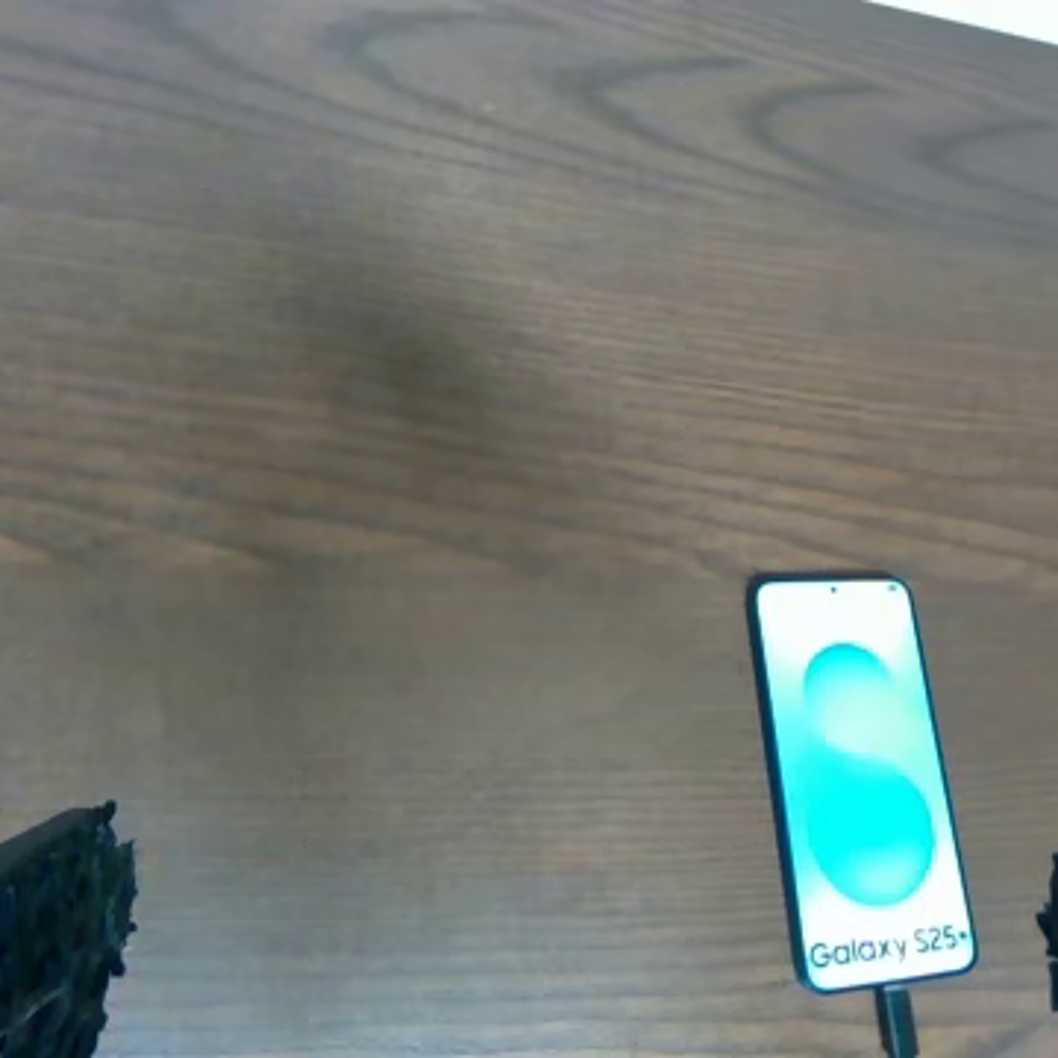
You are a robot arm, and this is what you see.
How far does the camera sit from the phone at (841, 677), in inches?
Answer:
around 15.3 in
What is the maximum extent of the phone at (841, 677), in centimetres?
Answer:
around 15.9 cm
